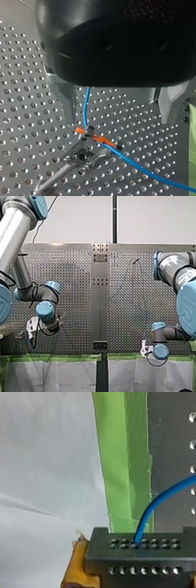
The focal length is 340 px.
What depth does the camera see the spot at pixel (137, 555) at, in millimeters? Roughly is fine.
roughly 113 mm
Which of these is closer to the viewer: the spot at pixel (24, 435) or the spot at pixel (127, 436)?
the spot at pixel (127, 436)
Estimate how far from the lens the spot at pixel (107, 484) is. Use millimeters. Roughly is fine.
roughly 292 mm
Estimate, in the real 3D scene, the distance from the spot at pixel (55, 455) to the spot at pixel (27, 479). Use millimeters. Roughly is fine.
roughly 59 mm
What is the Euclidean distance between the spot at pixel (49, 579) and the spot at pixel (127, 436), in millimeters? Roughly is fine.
roughly 277 mm
